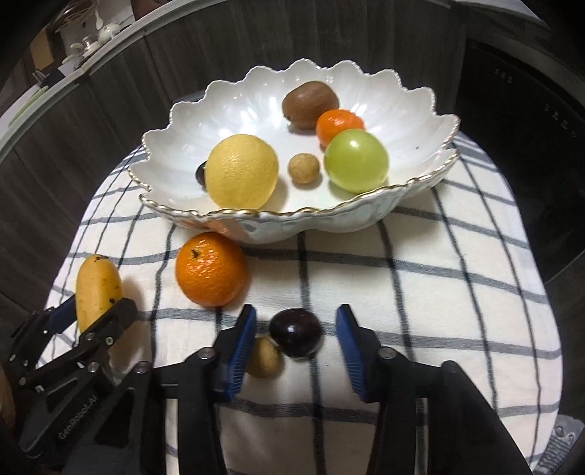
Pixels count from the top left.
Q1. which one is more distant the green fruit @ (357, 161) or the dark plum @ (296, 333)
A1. Looks like the green fruit.

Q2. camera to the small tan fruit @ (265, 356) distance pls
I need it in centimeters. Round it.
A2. 11 cm.

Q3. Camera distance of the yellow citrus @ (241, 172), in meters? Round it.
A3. 0.14 m, roughly.

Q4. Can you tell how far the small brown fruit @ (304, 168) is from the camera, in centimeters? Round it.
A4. Approximately 16 cm.

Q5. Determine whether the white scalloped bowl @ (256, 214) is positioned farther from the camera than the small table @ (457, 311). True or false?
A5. false

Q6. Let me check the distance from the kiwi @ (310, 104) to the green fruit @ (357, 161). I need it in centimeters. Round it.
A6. Just about 11 cm.

